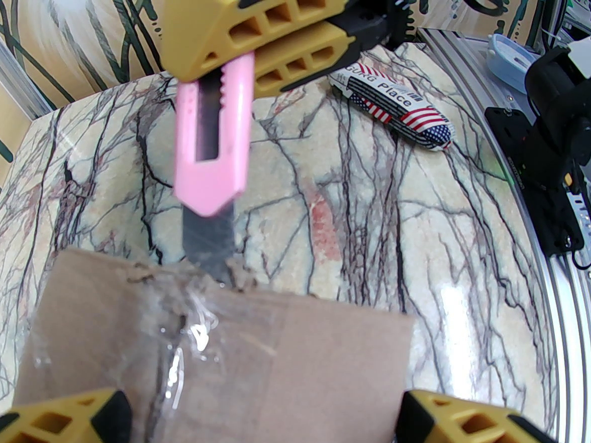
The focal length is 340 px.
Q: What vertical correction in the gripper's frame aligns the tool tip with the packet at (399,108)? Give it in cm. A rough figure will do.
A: Up by 7 centimetres
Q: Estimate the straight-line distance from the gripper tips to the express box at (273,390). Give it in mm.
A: 12 millimetres
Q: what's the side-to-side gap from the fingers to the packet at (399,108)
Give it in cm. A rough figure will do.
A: Right by 15 centimetres
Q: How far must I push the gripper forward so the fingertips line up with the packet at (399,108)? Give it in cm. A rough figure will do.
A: 26 centimetres
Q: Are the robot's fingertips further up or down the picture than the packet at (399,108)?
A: Down
